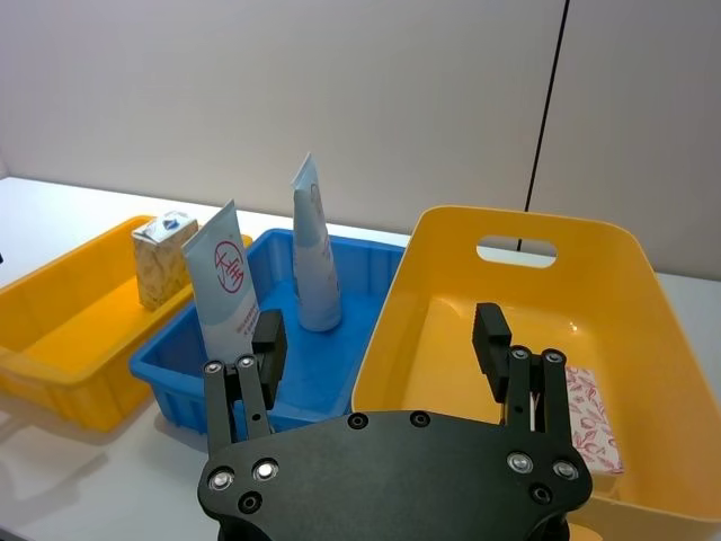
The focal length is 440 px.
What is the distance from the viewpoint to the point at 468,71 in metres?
0.471

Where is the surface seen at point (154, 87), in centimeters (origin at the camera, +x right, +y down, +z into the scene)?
(-29.3, -25.5, 61.9)

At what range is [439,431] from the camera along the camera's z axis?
11.7 centimetres

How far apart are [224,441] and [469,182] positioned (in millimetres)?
465

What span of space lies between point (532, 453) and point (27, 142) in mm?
942

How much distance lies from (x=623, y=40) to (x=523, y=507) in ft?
1.517

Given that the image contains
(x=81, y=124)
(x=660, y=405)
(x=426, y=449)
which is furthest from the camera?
(x=81, y=124)

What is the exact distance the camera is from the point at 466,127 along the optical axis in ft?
1.646

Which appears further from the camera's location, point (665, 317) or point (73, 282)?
point (73, 282)

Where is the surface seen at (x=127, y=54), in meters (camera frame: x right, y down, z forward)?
(-0.323, -0.294, 0.603)

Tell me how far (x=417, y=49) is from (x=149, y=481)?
0.475 m

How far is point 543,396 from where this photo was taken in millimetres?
136

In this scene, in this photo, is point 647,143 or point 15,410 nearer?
point 15,410

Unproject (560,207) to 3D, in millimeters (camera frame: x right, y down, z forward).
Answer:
(227, -69, 506)

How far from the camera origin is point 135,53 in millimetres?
598

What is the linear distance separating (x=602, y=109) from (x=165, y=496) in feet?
1.699

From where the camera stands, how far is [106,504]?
30.7 centimetres

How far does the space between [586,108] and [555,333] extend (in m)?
0.231

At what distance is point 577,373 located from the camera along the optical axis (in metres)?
0.333

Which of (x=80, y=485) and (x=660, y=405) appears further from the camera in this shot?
(x=80, y=485)

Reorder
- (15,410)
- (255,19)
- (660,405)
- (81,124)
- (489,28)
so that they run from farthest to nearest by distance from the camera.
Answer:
(81,124) > (255,19) > (489,28) > (15,410) > (660,405)

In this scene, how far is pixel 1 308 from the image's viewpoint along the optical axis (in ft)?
1.308

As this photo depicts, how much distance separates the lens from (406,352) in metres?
0.387
